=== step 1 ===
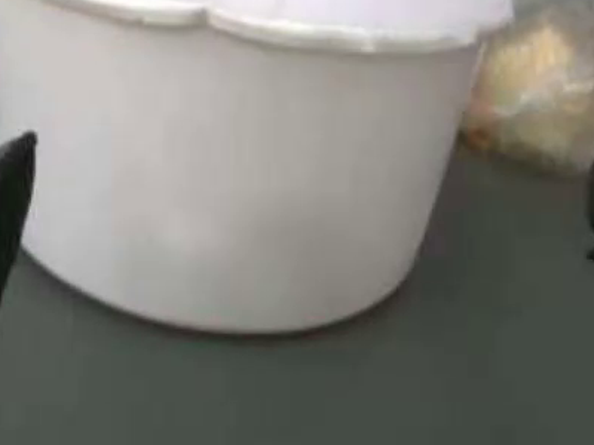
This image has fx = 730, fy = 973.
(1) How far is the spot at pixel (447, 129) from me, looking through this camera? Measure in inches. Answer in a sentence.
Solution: Its depth is about 10.3 in.
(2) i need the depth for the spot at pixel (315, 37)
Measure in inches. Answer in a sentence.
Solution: I'd estimate 7.8 in.
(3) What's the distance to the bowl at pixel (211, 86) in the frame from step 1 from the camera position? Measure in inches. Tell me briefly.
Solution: Estimated at 8.1 in.
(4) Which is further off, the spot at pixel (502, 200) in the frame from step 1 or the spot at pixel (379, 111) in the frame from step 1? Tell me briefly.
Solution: the spot at pixel (502, 200) in the frame from step 1
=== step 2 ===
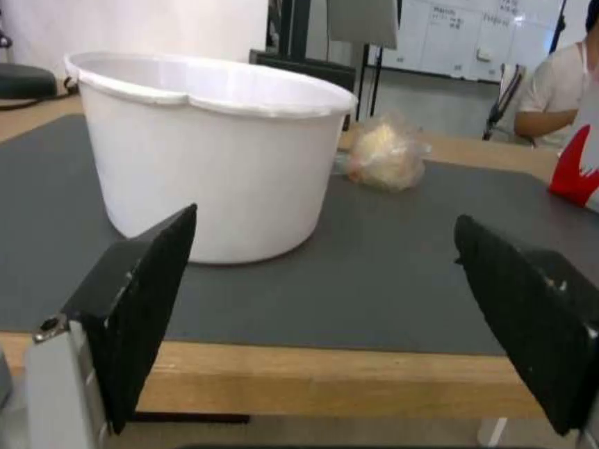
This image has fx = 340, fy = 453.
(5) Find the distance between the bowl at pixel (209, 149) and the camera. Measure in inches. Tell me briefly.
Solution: 7.8 in from the camera.
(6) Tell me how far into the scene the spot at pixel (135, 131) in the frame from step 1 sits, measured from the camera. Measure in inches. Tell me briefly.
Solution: 8.4 in, roughly.
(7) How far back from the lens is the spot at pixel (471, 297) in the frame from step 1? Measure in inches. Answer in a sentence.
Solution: The spot at pixel (471, 297) in the frame from step 1 sits about 12.1 in away.
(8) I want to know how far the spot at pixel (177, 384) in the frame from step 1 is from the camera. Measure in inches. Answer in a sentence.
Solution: I'd estimate 9.2 in.
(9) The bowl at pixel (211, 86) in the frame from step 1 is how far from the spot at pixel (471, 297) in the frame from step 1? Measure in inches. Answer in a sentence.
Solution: My estimate is 6.0 in.
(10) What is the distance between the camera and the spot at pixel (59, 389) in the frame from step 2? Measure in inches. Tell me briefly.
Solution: Maybe 2.5 in.
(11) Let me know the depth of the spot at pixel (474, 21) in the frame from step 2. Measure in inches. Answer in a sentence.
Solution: It's 107.6 in away.
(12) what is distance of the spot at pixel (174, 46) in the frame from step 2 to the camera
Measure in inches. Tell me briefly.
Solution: Approximately 29.6 in.
